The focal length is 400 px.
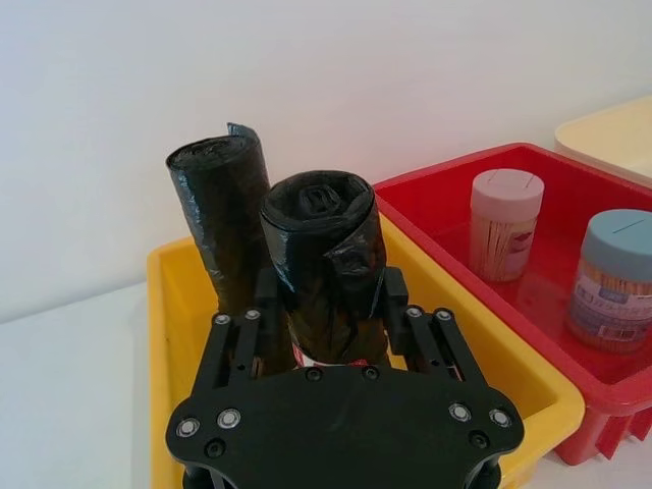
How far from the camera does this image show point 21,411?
28.9 cm

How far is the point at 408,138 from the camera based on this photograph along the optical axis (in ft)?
1.423

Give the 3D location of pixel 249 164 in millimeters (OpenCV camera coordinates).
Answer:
(-40, -43, 211)

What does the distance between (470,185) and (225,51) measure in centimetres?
27.3

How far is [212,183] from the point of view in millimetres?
204

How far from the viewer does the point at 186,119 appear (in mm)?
351

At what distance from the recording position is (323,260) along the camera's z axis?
15.7 centimetres

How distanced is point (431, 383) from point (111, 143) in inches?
13.32

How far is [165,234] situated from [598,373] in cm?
38.8

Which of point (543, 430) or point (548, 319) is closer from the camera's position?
point (543, 430)

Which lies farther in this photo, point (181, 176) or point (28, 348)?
point (28, 348)

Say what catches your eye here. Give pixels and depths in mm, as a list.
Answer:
- garbage bag [325,254]: 156 mm
- blue-lidded jar [612,281]: 252 mm
- pink-lidded jar [506,224]: 320 mm
- plain roll [219,219]: 214 mm

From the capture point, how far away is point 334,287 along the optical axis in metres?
0.162

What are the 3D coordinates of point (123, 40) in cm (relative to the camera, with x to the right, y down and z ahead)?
(-15.4, -15.7, 30.3)

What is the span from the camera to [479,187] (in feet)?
1.074

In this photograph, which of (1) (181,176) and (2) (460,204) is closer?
(1) (181,176)

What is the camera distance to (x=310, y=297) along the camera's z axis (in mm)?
165

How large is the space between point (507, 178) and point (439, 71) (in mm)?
147
